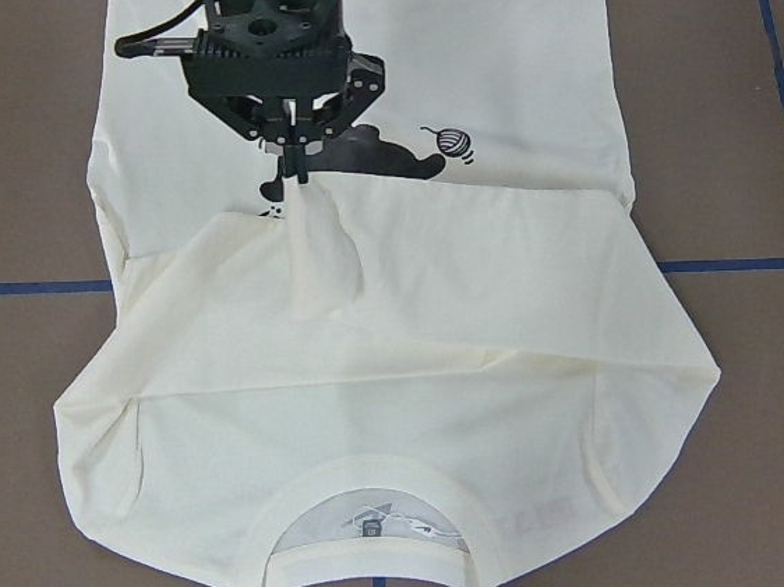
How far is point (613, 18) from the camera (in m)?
0.954
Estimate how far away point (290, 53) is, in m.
0.500
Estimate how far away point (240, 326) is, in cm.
80.6
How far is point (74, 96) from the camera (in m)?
0.893
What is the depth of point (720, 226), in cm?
87.1
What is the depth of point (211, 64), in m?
0.501
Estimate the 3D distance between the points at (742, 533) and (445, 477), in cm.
23.8
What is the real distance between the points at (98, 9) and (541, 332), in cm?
52.1
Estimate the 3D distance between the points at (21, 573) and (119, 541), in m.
0.076
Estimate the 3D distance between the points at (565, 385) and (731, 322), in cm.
15.8
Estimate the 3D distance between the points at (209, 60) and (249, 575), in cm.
42.8
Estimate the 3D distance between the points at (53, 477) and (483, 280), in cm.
37.1
